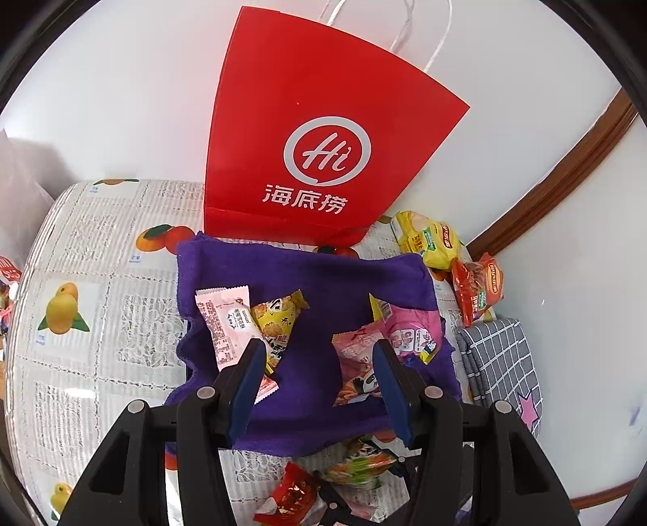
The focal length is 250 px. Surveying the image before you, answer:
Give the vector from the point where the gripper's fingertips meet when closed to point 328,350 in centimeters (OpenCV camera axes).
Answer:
(1.1, 4.5, 14.7)

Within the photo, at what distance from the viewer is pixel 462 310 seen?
400 mm

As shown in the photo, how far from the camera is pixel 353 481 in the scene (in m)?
0.17

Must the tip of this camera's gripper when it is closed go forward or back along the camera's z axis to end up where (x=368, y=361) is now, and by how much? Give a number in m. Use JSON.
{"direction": "forward", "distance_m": 0.099}

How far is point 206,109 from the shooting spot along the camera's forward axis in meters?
0.24

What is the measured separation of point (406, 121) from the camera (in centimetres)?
18.6

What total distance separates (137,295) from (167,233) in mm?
95

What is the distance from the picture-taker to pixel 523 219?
48.3cm

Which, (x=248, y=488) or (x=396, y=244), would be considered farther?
(x=396, y=244)

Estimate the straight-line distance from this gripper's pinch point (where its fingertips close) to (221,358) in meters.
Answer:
0.11

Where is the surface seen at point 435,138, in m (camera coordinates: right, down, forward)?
(0.119, -0.146, 0.204)

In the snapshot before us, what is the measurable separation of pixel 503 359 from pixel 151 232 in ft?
2.07

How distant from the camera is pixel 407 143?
210mm

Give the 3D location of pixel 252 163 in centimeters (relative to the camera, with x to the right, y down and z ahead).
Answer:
(-6.3, -11.2, 21.2)

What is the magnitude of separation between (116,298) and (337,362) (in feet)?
0.87

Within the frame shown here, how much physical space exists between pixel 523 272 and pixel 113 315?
840 millimetres

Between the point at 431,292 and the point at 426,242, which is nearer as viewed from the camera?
the point at 431,292

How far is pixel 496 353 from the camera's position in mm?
371

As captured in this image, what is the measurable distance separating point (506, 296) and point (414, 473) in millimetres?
595

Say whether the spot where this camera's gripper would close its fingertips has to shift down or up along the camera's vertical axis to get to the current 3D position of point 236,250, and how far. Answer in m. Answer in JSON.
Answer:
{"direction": "up", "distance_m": 0.068}

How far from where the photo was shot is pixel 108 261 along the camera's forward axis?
8.68 inches

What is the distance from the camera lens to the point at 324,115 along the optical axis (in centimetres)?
17.5

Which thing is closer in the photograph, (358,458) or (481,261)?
(358,458)

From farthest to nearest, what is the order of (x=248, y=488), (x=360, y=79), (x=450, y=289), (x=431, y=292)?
(x=450, y=289), (x=431, y=292), (x=248, y=488), (x=360, y=79)

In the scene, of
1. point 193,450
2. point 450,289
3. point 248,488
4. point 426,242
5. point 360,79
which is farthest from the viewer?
point 450,289

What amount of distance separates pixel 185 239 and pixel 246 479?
0.937ft

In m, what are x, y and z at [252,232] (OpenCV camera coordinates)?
(-0.085, -0.061, 0.305)
